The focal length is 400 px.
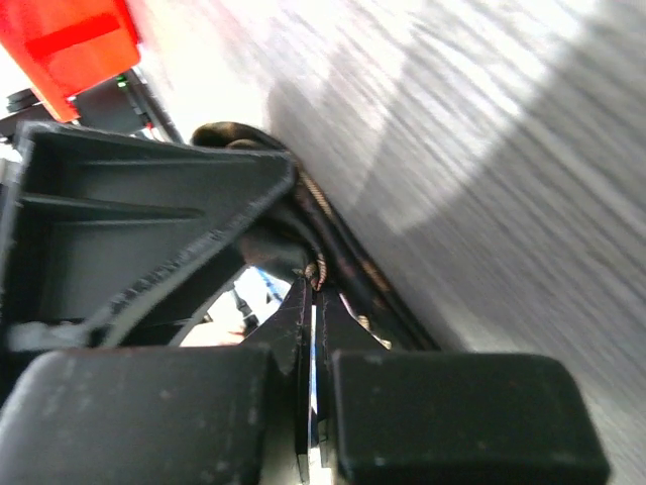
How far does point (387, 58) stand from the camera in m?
0.076

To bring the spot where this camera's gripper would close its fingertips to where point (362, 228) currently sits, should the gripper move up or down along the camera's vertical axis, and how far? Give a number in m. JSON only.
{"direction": "up", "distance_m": 0.022}

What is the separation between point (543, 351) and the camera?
8.3cm

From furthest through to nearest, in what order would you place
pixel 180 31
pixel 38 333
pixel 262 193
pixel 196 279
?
pixel 180 31, pixel 196 279, pixel 262 193, pixel 38 333

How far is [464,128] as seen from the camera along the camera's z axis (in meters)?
0.068

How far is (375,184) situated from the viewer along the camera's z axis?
0.347ft

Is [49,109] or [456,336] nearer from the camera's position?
[456,336]

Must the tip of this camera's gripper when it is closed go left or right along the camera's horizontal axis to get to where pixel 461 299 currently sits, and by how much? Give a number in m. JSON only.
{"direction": "right", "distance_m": 0.038}

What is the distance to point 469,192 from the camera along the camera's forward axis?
76 mm

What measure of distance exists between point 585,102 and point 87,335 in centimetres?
11.7

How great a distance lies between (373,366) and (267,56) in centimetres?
11.1

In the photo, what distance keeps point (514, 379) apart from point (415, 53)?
2.24 inches

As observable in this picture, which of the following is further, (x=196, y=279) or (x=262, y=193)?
(x=196, y=279)

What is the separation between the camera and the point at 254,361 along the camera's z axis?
0.120 feet

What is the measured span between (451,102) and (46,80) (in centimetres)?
28.8

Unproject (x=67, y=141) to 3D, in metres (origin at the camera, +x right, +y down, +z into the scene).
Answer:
(-0.079, -0.031, 0.120)

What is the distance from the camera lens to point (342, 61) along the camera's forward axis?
8.8 cm

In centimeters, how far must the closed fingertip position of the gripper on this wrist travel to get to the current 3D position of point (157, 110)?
35.3

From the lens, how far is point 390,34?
71mm

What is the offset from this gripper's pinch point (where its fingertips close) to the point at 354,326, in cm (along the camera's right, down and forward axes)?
(1.0, 0.3, -5.3)

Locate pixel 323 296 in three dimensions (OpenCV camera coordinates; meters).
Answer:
(0.000, 0.017, 0.123)

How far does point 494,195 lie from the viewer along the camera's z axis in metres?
0.071

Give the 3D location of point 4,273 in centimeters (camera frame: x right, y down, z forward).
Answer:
(-8.2, 0.8, 10.1)

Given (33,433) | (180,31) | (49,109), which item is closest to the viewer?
(33,433)

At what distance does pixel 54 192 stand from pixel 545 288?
13.6cm
